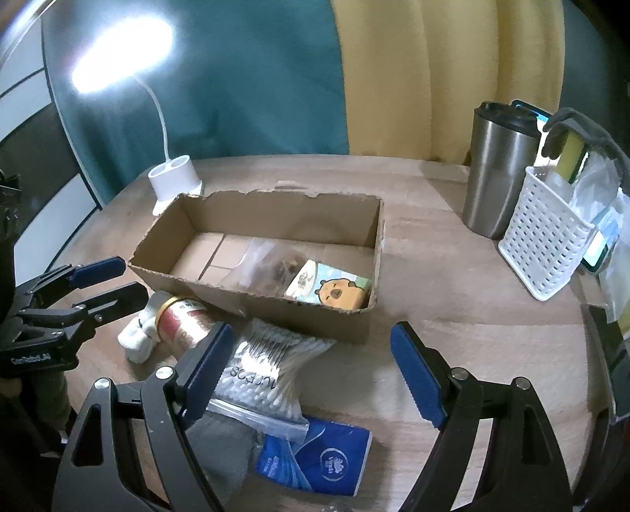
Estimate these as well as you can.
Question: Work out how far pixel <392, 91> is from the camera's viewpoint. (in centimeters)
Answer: Looks like 31.8 cm.

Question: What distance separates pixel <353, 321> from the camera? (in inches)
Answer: 6.4 in or so.

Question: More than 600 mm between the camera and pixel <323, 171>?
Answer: No

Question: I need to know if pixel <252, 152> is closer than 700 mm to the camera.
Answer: Yes

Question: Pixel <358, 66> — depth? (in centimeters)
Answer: I'd say 29.9 cm.

